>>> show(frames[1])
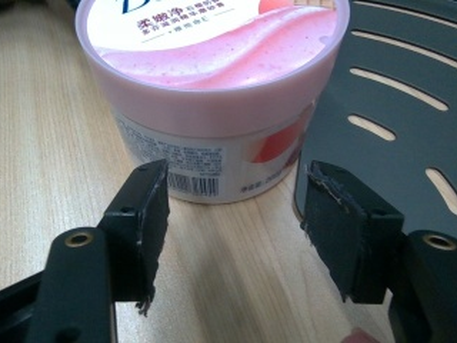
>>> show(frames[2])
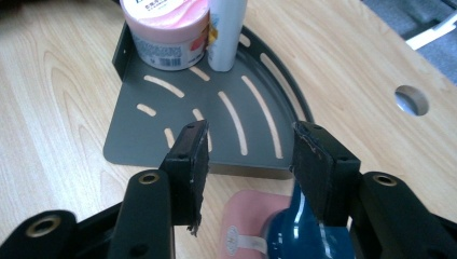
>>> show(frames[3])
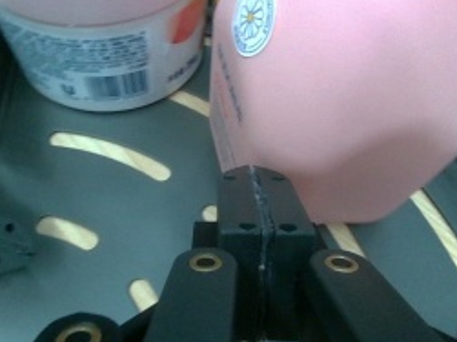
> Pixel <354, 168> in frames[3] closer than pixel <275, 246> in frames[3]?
no
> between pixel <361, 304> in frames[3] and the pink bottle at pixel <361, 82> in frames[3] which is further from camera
the pink bottle at pixel <361, 82> in frames[3]
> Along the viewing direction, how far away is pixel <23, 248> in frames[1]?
13.2 cm
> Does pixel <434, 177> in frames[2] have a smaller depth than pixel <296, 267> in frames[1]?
no
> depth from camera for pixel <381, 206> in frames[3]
14.5 cm
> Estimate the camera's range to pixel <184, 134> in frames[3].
17.9 cm
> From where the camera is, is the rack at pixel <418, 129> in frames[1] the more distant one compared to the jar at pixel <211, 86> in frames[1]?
yes
